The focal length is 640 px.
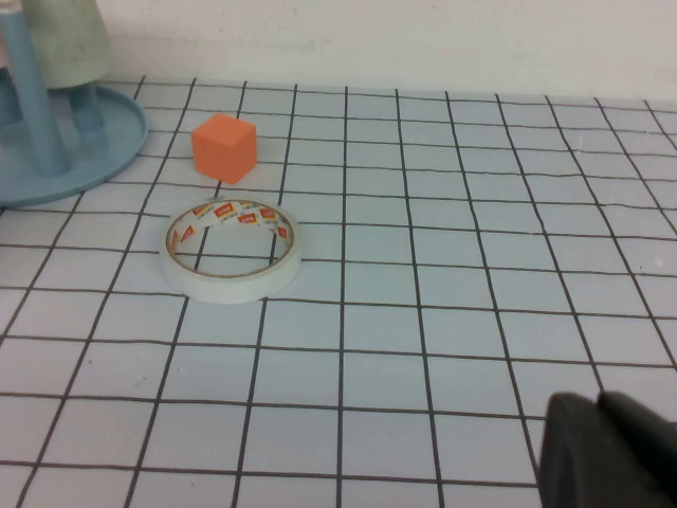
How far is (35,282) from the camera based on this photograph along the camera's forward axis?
40.8 cm

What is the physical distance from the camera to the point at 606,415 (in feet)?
0.335

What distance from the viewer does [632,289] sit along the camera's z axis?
43.5 centimetres

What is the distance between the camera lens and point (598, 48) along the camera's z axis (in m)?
0.620

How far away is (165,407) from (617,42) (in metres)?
0.538

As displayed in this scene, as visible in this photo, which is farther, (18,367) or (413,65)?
(413,65)

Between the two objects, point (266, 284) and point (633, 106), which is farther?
point (633, 106)

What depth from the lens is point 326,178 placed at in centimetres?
51.7

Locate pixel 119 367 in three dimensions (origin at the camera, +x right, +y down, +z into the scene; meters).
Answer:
(-0.118, 0.060, 0.360)

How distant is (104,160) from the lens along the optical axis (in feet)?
1.670

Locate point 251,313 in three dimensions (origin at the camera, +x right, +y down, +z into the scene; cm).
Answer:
(-4.9, 3.3, 39.7)

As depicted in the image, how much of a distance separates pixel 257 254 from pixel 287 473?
16.8 centimetres

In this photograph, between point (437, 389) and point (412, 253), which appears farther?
point (412, 253)

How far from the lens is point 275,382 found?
358 millimetres

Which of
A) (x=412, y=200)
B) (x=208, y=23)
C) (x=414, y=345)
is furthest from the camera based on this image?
(x=208, y=23)

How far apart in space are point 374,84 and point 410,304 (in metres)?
0.308

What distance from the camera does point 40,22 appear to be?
0.450 m

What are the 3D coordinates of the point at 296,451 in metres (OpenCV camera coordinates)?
(-0.017, 0.097, 0.327)

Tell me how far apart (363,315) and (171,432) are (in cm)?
13.6

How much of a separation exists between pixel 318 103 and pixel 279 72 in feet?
0.185

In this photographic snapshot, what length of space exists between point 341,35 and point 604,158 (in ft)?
0.870

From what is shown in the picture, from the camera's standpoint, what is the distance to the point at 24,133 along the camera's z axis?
0.530 metres

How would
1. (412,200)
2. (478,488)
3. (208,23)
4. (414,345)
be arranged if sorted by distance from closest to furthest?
1. (478,488)
2. (414,345)
3. (412,200)
4. (208,23)
